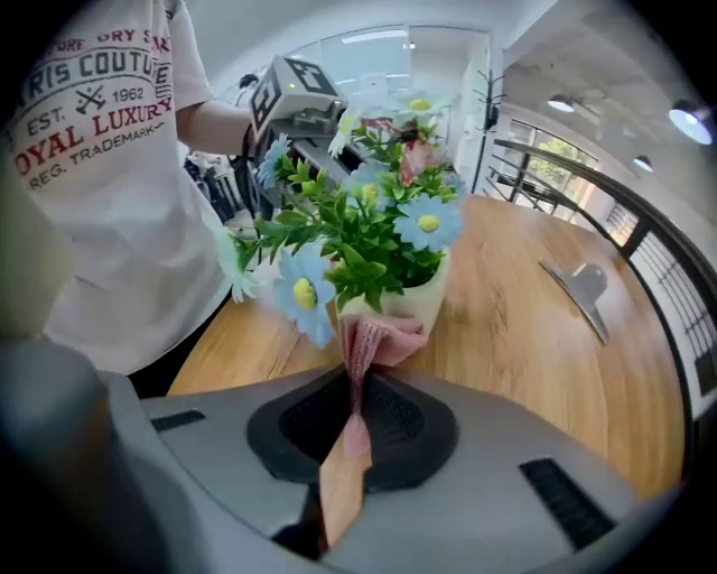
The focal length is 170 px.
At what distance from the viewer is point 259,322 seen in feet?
0.608

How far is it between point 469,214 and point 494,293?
22.1cm

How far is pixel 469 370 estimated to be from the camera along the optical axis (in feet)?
0.432

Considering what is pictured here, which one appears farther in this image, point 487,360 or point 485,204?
point 485,204

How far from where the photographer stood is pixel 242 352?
160mm

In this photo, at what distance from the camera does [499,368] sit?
127 mm

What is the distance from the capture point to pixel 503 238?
25.6 cm

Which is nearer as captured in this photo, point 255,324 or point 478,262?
point 255,324

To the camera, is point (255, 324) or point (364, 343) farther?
point (255, 324)

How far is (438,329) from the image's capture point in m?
0.164

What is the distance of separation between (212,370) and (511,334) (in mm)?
338

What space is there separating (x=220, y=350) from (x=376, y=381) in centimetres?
19.5

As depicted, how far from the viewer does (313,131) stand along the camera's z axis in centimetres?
13.0

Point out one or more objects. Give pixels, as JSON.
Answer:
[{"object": "potted plant", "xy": [365, 231]}, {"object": "pot", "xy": [417, 296]}, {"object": "wooden desk", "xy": [528, 338]}]

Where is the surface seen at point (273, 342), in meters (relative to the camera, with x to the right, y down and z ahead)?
(-0.092, 0.065, 0.167)

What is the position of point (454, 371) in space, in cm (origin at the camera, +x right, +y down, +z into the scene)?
(8.8, 8.3, 13.4)

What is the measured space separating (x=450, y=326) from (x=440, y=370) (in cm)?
4.9

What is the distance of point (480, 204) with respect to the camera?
351mm
